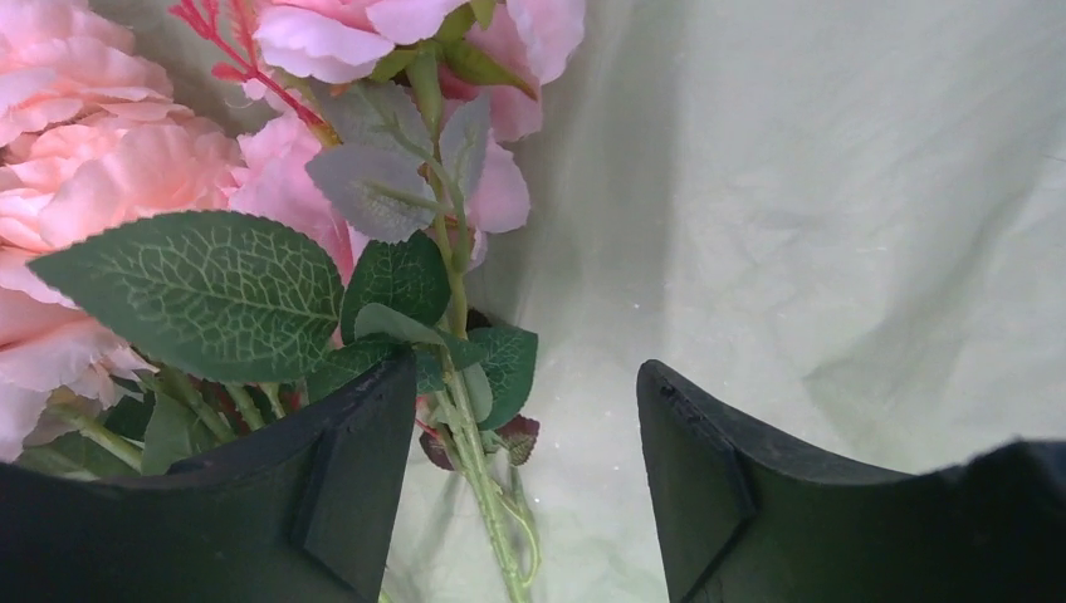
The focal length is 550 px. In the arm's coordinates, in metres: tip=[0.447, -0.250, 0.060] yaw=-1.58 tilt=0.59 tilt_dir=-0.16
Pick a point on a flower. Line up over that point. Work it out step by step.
Flower: pixel (72, 76)
Spot straight below the gripper: (518, 343)
Offset right in the picture ≈ -0.096 m
Offset up in the picture ≈ 0.074 m
Picture right, in the arm's axes = (cos(yaw), sin(yaw)) = (cos(-1.58), sin(-1.58)) = (-0.009, -1.000)
Picture up, in the arm's axes = (-sin(yaw), cos(yaw)) = (1.000, -0.009)
Move = offset right × picture right + offset up × picture up = -0.096 × (-0.009, -1.000) + 0.074 × (1.000, -0.009) = (0.075, 0.095) m
Goal = tip + move = (0.447, -0.250) + (0.075, 0.095) = (0.522, -0.155) m
Distance to move = √(0.075² + 0.095²) = 0.121 m
Lined up to begin with (within 0.02 m)? 0.121 ≥ 0.02, so no
